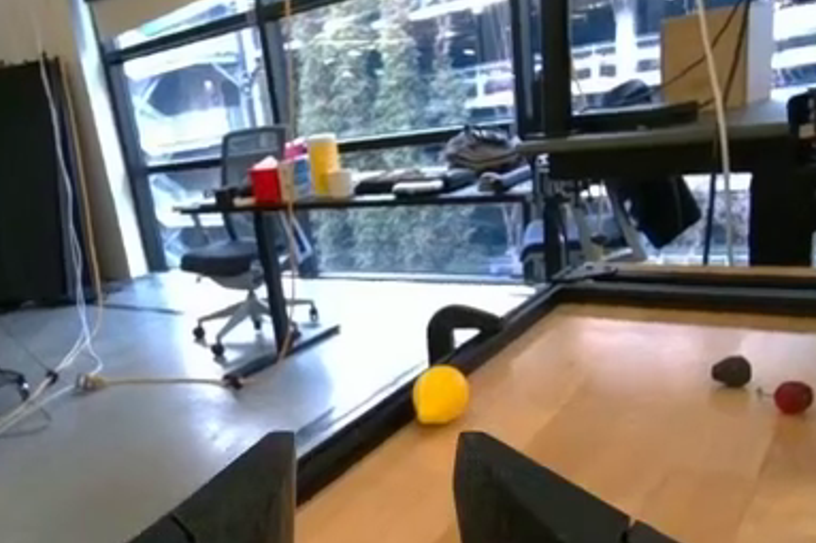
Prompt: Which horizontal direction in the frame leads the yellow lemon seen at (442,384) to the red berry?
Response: right

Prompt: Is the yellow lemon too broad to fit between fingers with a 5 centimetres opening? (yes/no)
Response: no

